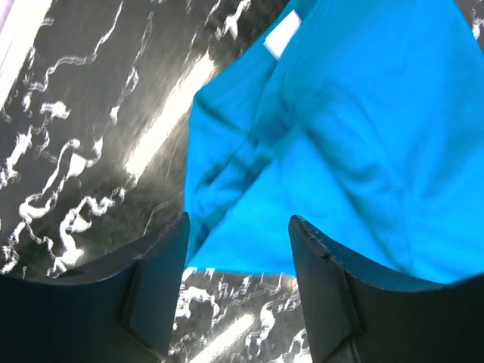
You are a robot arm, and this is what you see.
- Sideways distance, fingertips to the teal cloth at (353, 134)? Answer in a sentence.
- The off-center distance of the teal cloth at (353, 134) from the gripper centerline is 8.5 cm right.
- Is the white label at (277, 39) to the gripper's left or to its right? Answer in a sentence.
- The white label at (277, 39) lies to the gripper's right.
- Along the approach direction, how far must the gripper still advance to reach the white label at (277, 39)? Answer in a sentence.
- The approach depth from the fingertips to the white label at (277, 39) is about 12.5 cm.
- What is the forward (approach-axis) distance from the jaw tips to the teal cloth at (353, 134)? Answer in a sentence.
- The approach depth from the fingertips to the teal cloth at (353, 134) is about 9.3 cm.
